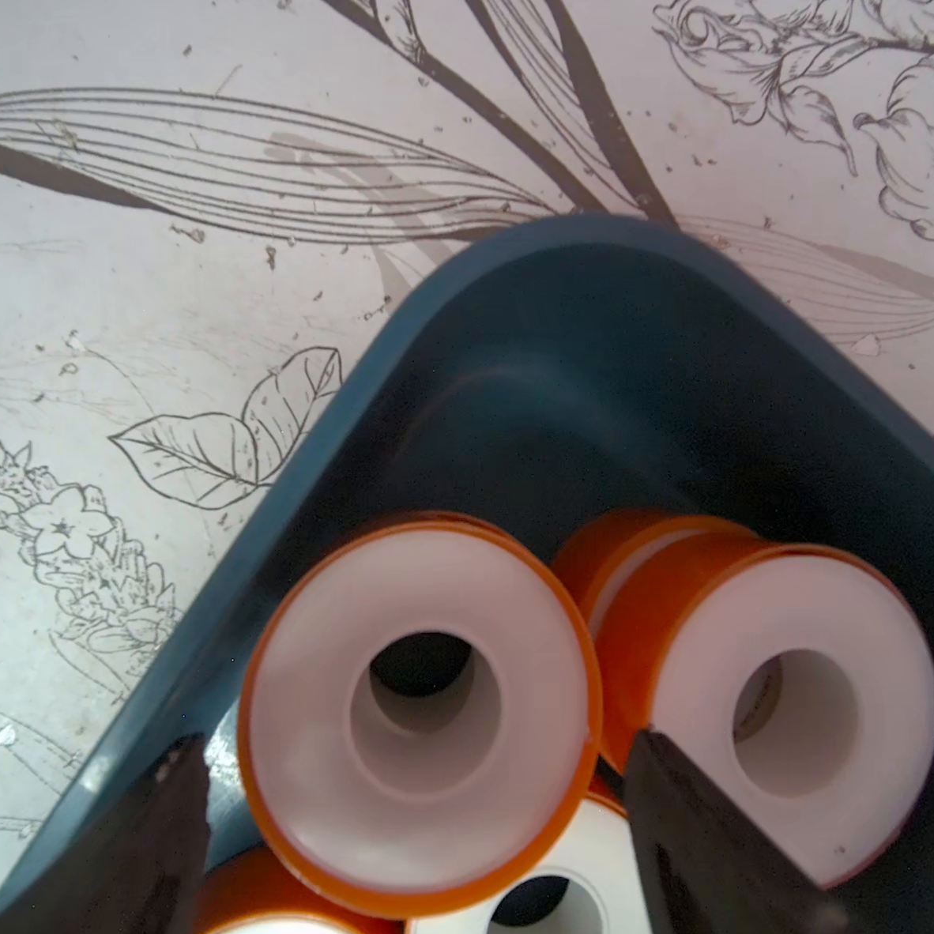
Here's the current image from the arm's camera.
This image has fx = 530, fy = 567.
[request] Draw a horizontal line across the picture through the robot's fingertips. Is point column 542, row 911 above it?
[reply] no
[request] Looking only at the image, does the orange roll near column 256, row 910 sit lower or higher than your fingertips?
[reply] lower
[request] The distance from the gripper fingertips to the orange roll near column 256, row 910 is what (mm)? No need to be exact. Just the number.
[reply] 72
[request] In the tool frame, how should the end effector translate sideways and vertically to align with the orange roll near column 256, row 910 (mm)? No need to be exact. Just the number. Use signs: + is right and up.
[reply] (-40, -59)
